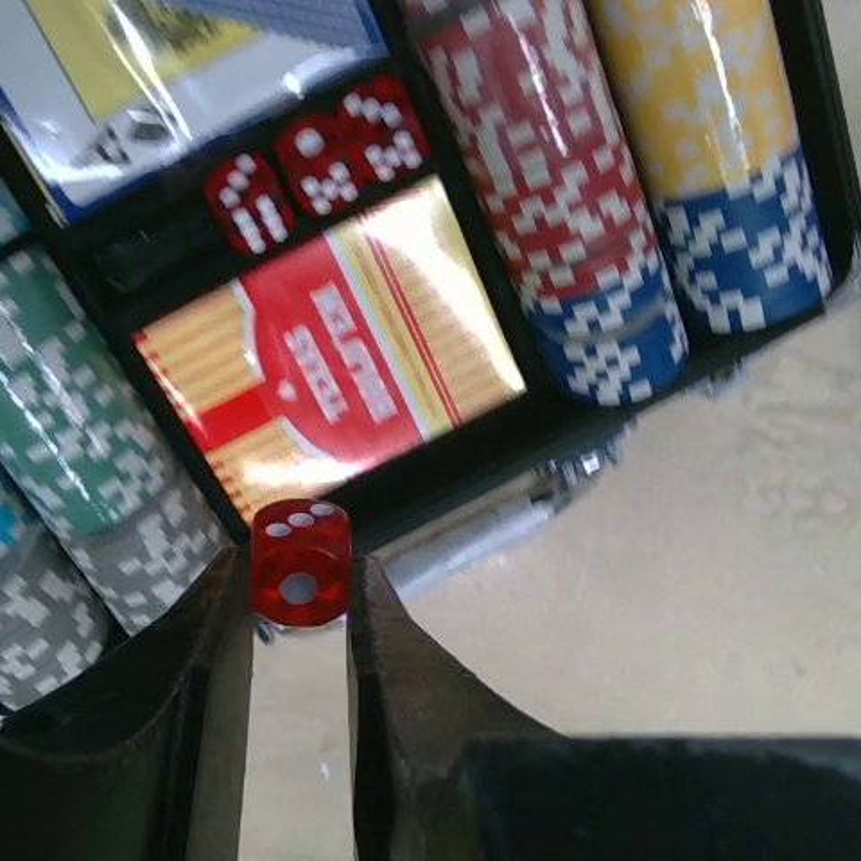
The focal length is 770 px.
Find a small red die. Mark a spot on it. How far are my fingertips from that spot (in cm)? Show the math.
Where the fingertips would meet: at (300, 564), depth ≈ 14.8 cm
Small red die: at (300, 528), depth ≈ 14.0 cm
Ahead = object depth - fingertip depth = 14.0 - 14.8 = -0.8 cm
Right of the fingertips ≈ 0.0 cm
Down from the fingertips ≈ -0.8 cm
Total distance = √(ahead² + right² + down²) = √((-0.8)² + 0.0² + (-0.8)²) = 1.1 cm
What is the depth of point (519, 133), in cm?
18.2
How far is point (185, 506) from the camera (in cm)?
21.0
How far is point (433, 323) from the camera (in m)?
0.213
